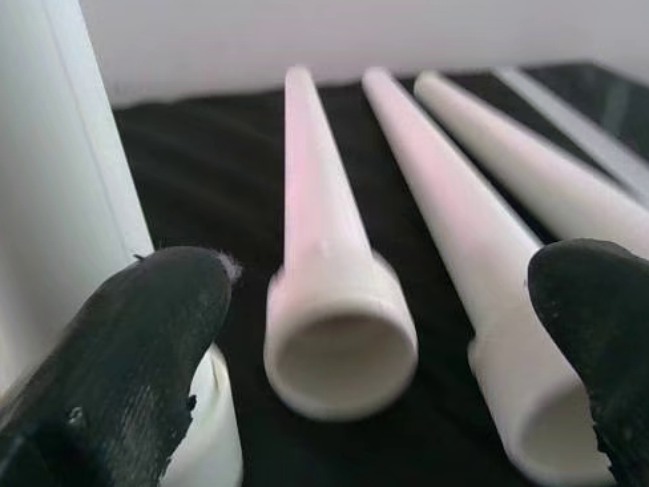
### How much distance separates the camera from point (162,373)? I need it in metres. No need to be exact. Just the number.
0.07

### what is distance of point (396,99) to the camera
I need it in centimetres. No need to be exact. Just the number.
43

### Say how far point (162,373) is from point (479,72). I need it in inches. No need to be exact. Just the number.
22

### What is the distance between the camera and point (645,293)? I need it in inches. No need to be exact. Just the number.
3

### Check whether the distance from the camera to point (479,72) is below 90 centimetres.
Yes.

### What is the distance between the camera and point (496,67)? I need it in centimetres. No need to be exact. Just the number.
57

